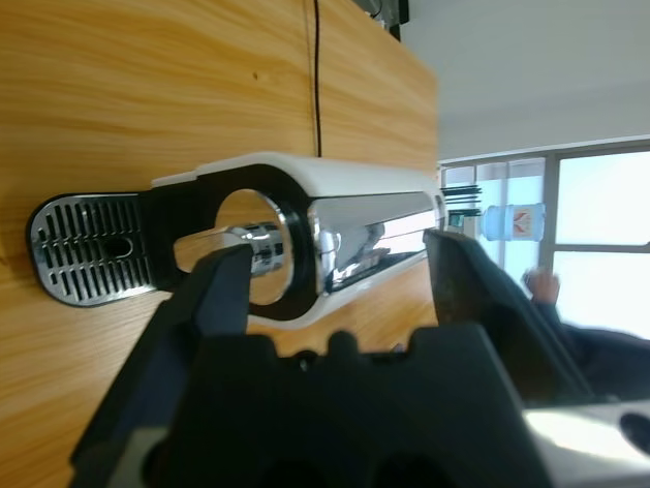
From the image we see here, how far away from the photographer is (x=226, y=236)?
0.153 m

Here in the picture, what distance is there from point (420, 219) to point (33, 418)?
33.2cm

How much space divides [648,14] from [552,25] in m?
0.502

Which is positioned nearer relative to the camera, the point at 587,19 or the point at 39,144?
the point at 39,144

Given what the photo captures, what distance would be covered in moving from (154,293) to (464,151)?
244.4cm

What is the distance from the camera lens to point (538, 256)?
8.469 ft

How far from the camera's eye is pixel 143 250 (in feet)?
0.861

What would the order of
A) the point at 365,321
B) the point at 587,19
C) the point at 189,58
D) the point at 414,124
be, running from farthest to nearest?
the point at 587,19
the point at 414,124
the point at 365,321
the point at 189,58

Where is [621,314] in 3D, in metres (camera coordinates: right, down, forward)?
(2.303, 0.547, 2.272)

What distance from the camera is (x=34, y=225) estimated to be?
205 mm

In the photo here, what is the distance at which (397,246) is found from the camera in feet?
0.698

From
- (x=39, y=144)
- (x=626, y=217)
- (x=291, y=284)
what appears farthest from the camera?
(x=626, y=217)

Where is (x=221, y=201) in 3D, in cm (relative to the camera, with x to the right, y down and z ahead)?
(-6.5, -2.7, 19.5)

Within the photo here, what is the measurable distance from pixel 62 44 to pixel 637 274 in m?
3.222

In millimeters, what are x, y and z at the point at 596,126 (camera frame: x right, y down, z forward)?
(1671, -722, 1868)

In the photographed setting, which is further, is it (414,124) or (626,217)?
(626,217)

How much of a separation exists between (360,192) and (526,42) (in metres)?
2.498

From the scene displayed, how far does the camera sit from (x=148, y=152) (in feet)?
0.951

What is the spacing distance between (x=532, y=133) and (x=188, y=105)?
7.831 ft

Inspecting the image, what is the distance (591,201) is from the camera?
2.313 metres

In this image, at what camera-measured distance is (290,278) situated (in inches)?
6.37

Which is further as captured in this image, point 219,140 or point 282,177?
point 219,140

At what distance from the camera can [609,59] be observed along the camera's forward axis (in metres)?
1.760
